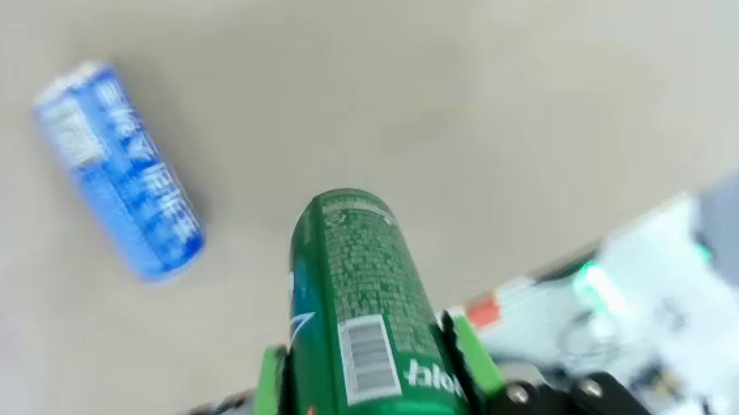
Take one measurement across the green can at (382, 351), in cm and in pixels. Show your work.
True size ≈ 4.3 cm
Opposite edges: (291, 356), (444, 349)
Size in pixels = √((444 - 291)² + (356 - 349)²) = 153 px
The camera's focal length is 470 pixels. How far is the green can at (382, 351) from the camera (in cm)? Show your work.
Distance from the camera = focal length · true size / size in pixels = 470 · 4.3 / 153 = 13.2 cm
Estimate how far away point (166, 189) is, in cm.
26.2
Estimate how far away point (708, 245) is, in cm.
59.7
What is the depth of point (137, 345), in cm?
37.5
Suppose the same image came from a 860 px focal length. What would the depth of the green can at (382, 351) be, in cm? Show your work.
Distance from the camera = focal length · true size / size in pixels = 860 · 4.3 / 153 = 24.2 cm
